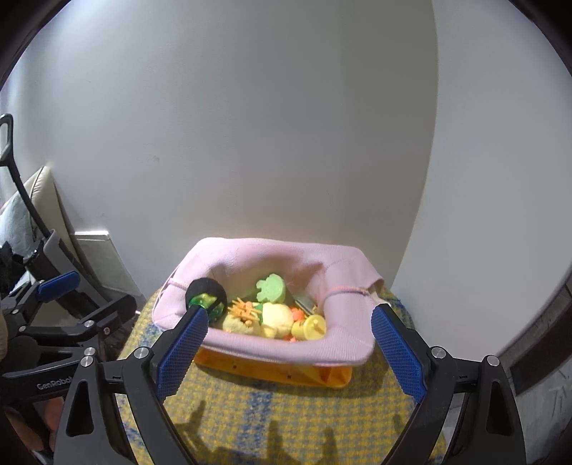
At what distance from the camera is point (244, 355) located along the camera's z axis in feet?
0.748

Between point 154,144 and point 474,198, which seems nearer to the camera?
point 474,198

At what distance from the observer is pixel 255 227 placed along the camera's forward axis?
19.05 inches

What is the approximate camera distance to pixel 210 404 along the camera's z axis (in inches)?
10.42

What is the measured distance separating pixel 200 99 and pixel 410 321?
0.621 meters

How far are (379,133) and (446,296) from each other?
313 mm

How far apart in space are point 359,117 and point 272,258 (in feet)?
0.973

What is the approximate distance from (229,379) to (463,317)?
0.386 m

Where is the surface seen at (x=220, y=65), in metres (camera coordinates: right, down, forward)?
(-0.128, -0.308, 0.279)

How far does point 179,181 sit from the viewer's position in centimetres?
42.5

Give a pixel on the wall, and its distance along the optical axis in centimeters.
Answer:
(250, 142), 37.2 centimeters

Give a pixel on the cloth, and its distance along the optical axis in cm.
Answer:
(286,411), 27.1 cm

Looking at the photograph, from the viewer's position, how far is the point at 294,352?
22.6cm

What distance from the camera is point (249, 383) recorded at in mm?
306

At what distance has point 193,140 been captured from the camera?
36.9cm

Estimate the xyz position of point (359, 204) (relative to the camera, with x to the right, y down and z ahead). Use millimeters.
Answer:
(140, -77, 444)

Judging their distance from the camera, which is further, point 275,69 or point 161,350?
point 275,69

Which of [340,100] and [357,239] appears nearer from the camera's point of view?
[340,100]

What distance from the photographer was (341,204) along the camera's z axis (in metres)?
0.446
